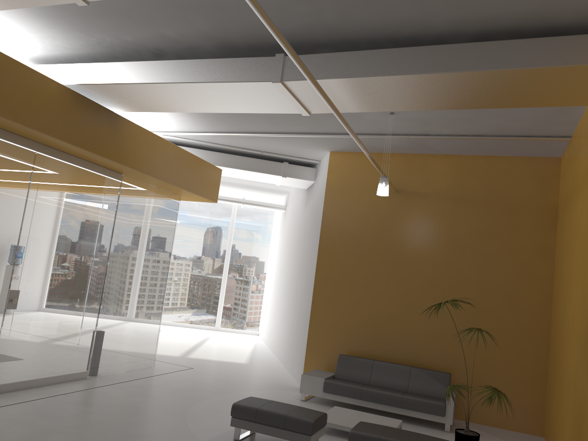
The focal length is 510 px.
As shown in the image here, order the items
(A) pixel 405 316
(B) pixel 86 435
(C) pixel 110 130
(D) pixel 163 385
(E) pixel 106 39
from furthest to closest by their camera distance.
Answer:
(A) pixel 405 316 → (D) pixel 163 385 → (C) pixel 110 130 → (E) pixel 106 39 → (B) pixel 86 435

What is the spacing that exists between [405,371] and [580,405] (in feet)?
11.0

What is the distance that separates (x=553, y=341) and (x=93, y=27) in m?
7.66

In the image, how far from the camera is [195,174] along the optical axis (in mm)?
9505

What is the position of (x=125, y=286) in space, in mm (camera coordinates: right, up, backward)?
(-2860, -1116, -8643)

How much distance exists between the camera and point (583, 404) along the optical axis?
17.0 feet

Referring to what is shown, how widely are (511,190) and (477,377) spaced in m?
3.18

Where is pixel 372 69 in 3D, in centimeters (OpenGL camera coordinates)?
(80, 155, -520)

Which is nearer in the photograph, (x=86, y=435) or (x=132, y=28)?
(x=86, y=435)

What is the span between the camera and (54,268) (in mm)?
7208

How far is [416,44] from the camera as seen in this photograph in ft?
17.6

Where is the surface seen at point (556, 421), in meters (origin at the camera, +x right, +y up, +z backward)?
(3.53, -2.70, -6.85)

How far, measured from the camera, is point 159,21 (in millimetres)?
5578

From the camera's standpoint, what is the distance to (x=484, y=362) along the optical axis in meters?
8.38

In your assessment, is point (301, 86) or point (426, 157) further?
point (426, 157)

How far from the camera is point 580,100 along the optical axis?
5245mm

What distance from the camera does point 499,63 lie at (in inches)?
188

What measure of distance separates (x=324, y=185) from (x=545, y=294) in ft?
14.1

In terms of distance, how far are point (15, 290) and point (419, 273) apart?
629 cm

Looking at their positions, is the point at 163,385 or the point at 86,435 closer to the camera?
the point at 86,435

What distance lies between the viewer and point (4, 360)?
6572mm

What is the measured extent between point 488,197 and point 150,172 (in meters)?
5.72

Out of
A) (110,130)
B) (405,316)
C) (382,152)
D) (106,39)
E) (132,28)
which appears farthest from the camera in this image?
(382,152)
